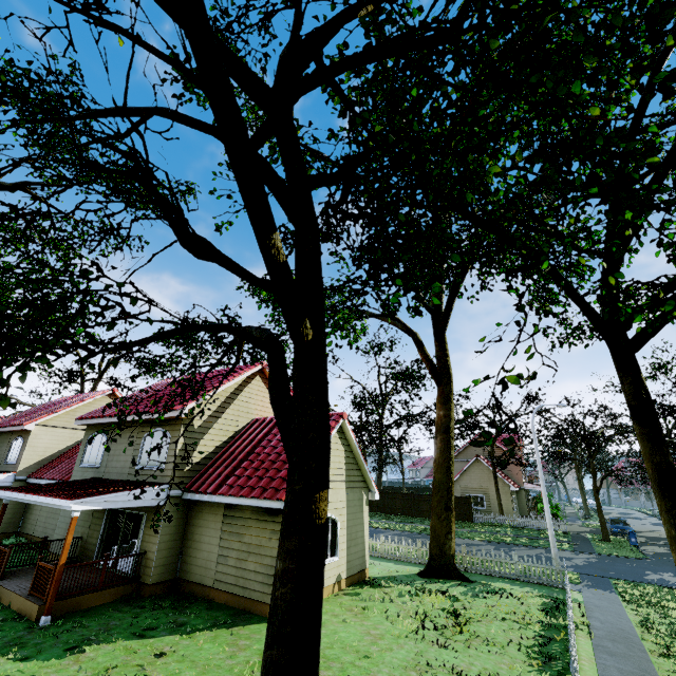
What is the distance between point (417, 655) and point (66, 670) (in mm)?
8055

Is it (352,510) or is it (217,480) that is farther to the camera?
(352,510)

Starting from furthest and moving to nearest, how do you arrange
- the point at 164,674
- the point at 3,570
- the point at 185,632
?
the point at 3,570 → the point at 185,632 → the point at 164,674

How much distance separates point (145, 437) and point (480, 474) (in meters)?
35.4

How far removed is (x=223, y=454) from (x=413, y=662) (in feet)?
32.9

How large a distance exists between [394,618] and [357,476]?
5476 millimetres

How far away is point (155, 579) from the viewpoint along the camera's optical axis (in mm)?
12008

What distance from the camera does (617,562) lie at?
794 inches

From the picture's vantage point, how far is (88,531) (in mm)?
14672

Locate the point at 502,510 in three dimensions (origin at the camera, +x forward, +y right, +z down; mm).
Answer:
(33531, 16294, 17132)

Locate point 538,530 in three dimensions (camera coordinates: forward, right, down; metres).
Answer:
(30.38, 17.99, 17.32)

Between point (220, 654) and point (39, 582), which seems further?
point (39, 582)

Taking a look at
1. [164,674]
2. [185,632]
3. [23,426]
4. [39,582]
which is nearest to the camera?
[164,674]

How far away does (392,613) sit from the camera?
1072cm

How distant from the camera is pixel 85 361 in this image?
12.5ft

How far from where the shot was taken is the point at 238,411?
649 inches

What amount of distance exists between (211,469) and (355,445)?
6144mm

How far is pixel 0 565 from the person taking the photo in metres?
12.0

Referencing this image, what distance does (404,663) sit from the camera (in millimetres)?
8055

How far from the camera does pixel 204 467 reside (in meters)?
14.4

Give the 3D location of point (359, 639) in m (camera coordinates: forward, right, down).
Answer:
(9.14, 0.59, 8.16)

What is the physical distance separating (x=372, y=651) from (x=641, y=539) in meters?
33.7

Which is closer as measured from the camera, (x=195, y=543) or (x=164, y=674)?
(x=164, y=674)
